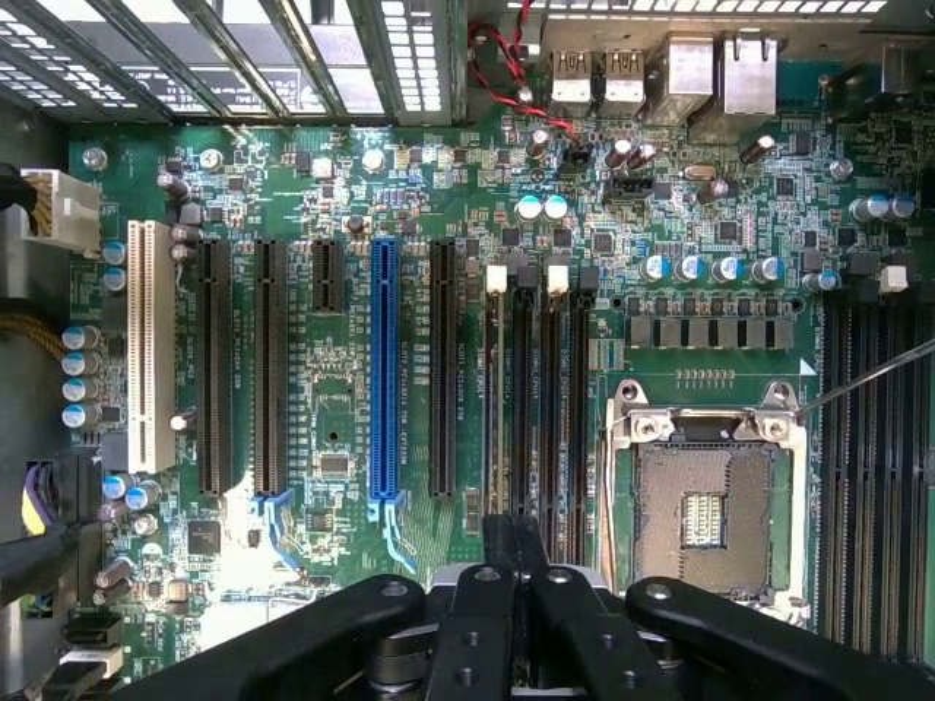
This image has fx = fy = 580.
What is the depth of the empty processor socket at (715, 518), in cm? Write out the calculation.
Physical span ≈ 4.9 cm
Edges: (638, 513), (769, 522)
Span in pixels = sqrt((769 - 638)^2 + (522 - 513)^2) = 131 px
Depth = focal length * physical span / span in pixels = 580 * 4.9 / 131 = 21.7 cm
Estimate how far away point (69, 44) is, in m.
0.15
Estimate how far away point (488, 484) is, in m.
0.21
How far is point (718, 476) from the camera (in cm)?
20.8
